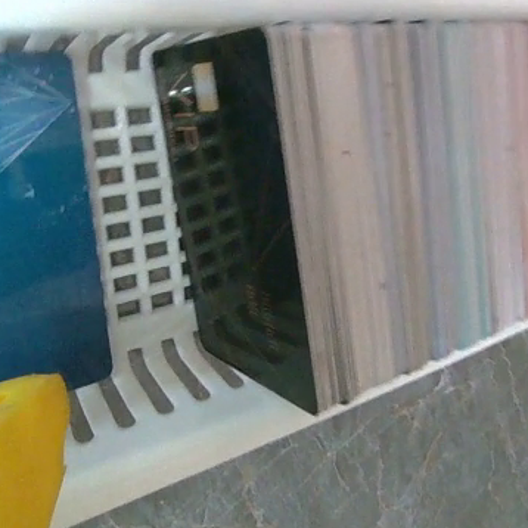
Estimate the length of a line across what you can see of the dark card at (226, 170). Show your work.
Real size: about 8.4 cm
Opposite edges: (208, 40), (256, 380)
Size in pixels = sqrt((256 - 208)^2 + (380 - 40)^2) = 343 px
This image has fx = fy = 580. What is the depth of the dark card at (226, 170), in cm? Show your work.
Depth = focal length * real size / size in pixels = 580 * 8.4 / 343 = 14.2 cm
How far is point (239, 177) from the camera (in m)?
0.131
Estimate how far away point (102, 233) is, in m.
0.150
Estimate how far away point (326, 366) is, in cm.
12.6
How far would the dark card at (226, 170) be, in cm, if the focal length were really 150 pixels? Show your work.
Depth = focal length * real size / size in pixels = 150 * 8.4 / 343 = 3.7 cm
